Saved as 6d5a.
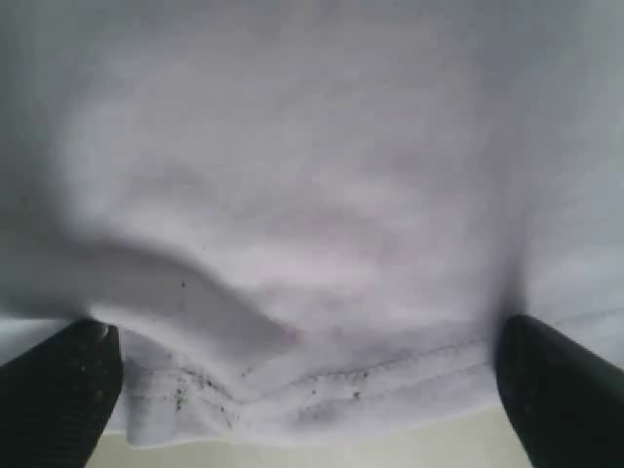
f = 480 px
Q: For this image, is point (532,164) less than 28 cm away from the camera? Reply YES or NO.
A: YES
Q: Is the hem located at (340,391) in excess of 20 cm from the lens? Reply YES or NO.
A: NO
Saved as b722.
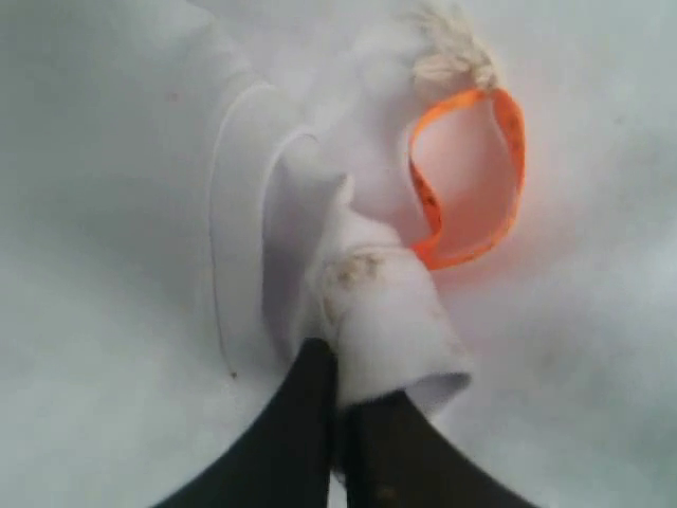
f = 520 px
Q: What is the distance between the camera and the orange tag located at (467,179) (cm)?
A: 13.0 cm
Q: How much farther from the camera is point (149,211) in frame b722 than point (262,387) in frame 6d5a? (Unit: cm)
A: 4.5 cm
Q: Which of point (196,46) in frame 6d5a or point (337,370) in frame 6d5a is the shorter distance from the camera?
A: Point (196,46) in frame 6d5a
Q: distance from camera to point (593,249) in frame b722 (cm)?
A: 11.6 cm
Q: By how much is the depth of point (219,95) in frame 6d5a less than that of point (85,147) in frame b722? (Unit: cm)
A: 7.2 cm
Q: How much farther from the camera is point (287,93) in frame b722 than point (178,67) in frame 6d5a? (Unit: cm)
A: 4.6 cm
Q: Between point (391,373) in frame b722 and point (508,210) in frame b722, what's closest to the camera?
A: Point (391,373) in frame b722
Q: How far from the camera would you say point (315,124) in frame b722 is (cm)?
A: 14.8 cm
